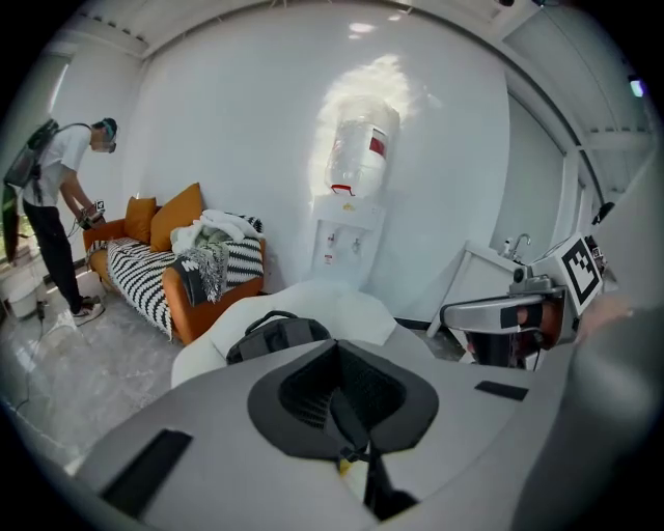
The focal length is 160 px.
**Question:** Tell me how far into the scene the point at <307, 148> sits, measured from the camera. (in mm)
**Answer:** Measured from the camera, the point at <307, 148> is 784mm away.

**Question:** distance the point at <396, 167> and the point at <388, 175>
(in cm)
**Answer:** Measured in 3D, the distance from the point at <396, 167> to the point at <388, 175> is 7.4cm.

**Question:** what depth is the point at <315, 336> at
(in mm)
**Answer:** The depth of the point at <315, 336> is 408mm.

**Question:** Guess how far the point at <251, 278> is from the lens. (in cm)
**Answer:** Measured from the camera, the point at <251, 278> is 76.6cm away.

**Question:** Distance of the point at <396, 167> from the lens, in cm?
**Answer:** In this image, the depth of the point at <396, 167> is roughly 79.7cm.

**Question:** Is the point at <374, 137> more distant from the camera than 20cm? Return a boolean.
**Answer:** true

